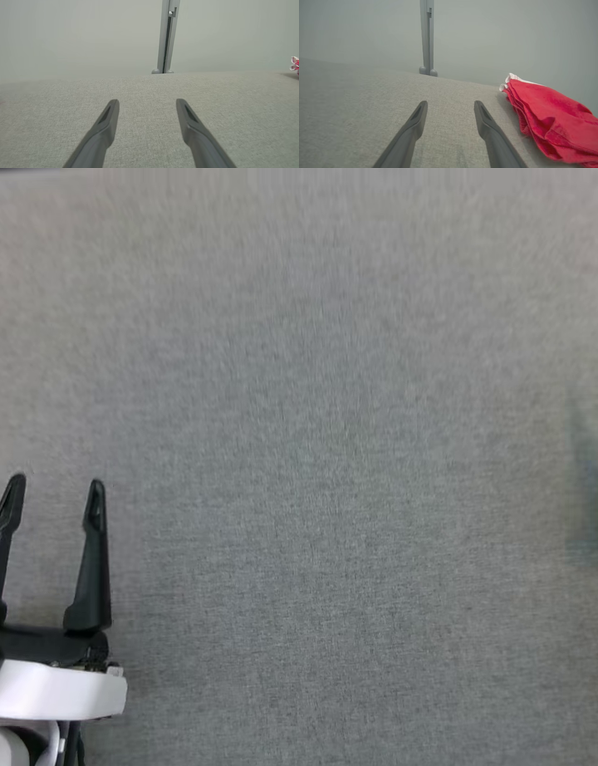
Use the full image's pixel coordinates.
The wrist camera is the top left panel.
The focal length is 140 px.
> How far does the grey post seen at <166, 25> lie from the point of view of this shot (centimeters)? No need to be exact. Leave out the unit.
62
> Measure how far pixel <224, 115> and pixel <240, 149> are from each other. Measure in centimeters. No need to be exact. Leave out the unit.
6
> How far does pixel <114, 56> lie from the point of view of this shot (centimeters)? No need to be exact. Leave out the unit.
64
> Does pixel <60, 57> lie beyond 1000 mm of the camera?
no
